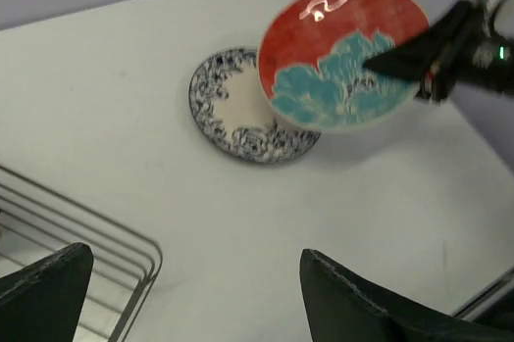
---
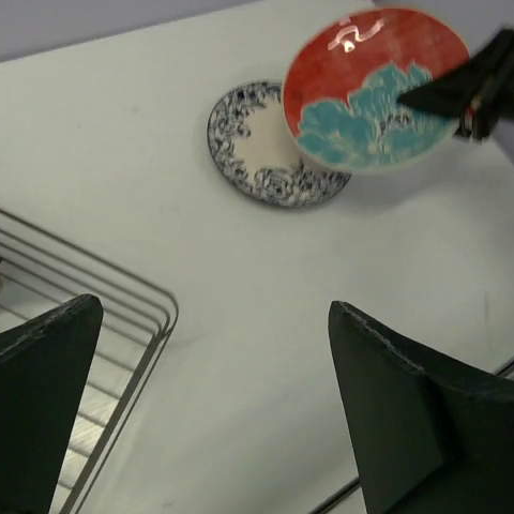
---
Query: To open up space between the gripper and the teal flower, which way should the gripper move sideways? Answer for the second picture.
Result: left
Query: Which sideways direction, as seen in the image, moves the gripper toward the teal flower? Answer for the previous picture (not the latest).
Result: right
